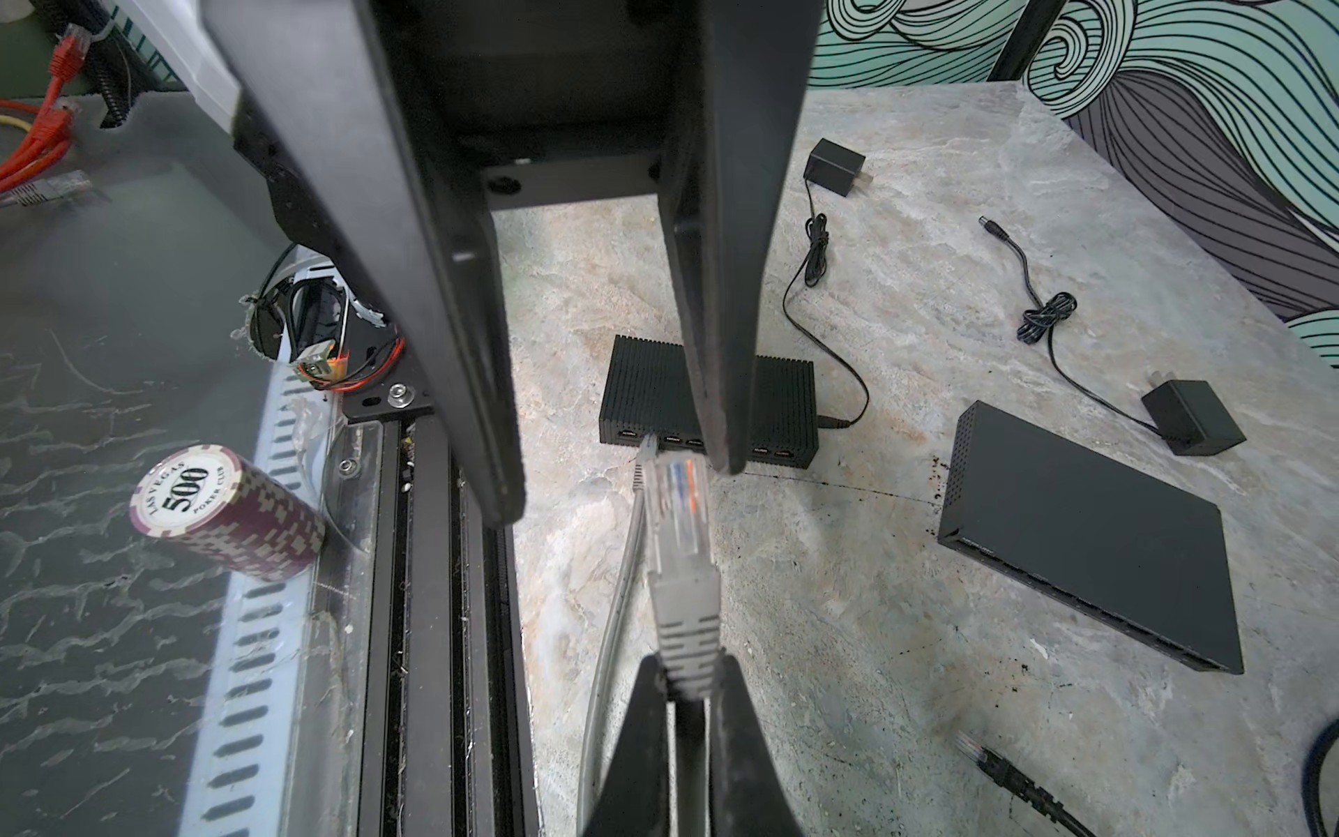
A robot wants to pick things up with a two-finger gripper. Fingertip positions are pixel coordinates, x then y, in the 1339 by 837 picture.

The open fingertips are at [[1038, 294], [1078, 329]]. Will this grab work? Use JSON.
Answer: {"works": true}

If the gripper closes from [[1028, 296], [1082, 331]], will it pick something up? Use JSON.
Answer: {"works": true}

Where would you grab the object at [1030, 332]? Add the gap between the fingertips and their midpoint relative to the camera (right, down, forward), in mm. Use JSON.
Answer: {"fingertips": [[1020, 304], [1068, 345]], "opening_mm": 49, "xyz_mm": [305, -70, 406]}

